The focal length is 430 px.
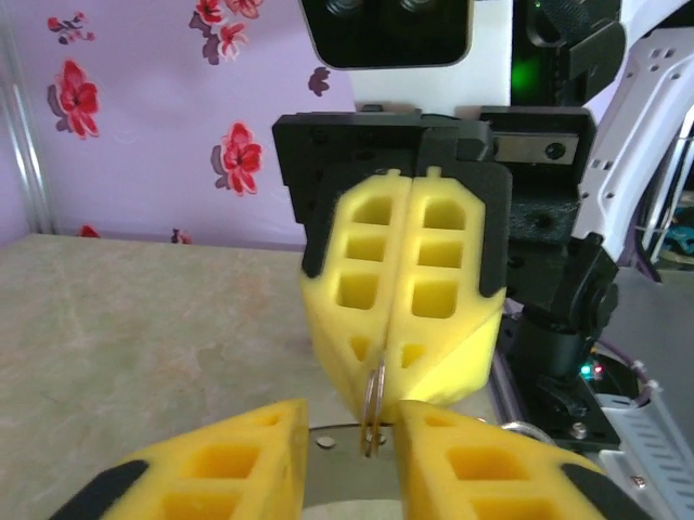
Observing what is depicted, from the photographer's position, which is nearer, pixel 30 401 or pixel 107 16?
pixel 30 401

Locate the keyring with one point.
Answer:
[374, 403]

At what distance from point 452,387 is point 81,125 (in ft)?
2.625

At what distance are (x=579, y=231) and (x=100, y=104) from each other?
2.357 feet

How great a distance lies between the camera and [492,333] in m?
0.100

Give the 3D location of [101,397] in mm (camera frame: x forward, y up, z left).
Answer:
(381, -124, 222)

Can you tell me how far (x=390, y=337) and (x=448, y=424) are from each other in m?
0.025

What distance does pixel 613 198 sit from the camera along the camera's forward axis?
348 millimetres

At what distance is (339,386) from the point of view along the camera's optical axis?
0.335ft

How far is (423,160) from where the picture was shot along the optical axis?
120 millimetres

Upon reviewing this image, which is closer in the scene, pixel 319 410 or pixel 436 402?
pixel 436 402

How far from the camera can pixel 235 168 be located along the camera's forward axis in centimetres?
71.1

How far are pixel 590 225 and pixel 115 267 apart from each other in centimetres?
61.0

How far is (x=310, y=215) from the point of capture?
0.163 meters

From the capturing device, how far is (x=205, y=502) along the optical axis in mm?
59

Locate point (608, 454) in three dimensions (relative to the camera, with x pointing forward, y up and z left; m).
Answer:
(0.345, -0.160, -0.214)

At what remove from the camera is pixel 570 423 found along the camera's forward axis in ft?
1.195

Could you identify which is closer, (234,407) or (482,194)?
(482,194)
